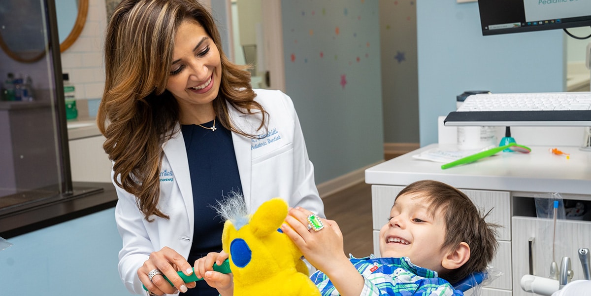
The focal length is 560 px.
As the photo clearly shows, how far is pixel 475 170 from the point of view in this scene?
5.65 ft

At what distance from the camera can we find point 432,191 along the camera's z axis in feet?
4.01

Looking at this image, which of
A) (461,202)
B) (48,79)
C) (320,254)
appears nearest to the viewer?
(320,254)

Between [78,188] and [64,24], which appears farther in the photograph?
[64,24]

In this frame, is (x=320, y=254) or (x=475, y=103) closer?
(x=320, y=254)

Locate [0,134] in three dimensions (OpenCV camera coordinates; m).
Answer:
(-1.06, -0.05, 2.02)

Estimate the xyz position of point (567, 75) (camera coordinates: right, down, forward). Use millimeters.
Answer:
(1100, -294, 2277)

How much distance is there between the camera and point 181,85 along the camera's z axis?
1205 mm

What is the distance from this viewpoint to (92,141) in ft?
9.82

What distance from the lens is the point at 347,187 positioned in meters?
5.27

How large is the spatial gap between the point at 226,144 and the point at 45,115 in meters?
1.10

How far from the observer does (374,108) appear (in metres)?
5.76

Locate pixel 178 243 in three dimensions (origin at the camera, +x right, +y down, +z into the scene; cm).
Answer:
(-27, 22, 130)

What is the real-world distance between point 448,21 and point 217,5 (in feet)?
4.37

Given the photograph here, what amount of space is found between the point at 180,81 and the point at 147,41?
11cm

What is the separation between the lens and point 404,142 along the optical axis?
259 inches

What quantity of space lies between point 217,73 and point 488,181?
2.79 ft

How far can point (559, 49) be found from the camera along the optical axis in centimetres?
207

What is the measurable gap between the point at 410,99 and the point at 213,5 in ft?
12.5

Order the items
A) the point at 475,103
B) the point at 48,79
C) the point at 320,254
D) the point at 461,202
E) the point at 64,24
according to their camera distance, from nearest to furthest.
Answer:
1. the point at 320,254
2. the point at 461,202
3. the point at 475,103
4. the point at 48,79
5. the point at 64,24

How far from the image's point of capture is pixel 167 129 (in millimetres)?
1366

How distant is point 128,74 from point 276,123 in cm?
38

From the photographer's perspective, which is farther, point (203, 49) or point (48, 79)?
point (48, 79)
